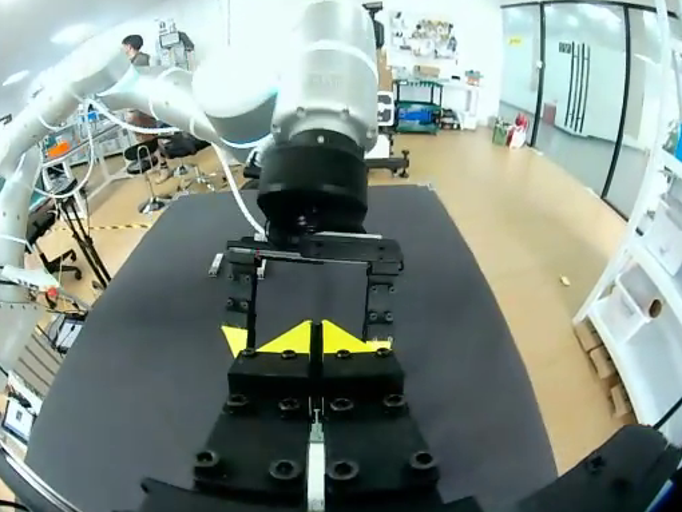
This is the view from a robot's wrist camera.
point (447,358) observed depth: 13 inches
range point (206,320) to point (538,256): 75 inches
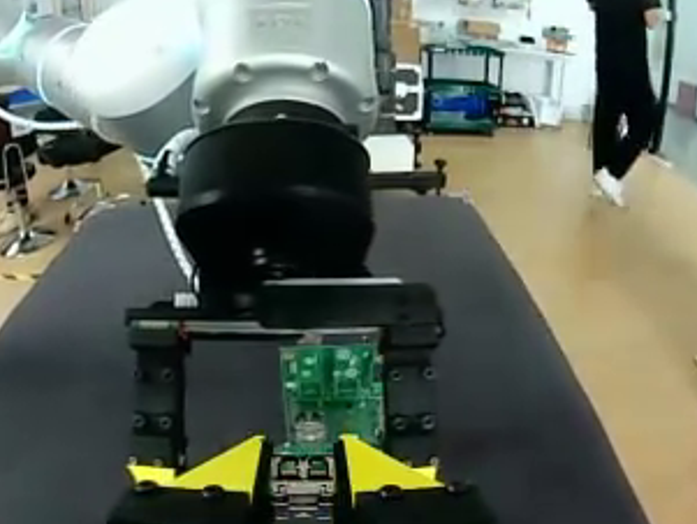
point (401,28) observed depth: 115 inches
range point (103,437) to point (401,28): 122 inches
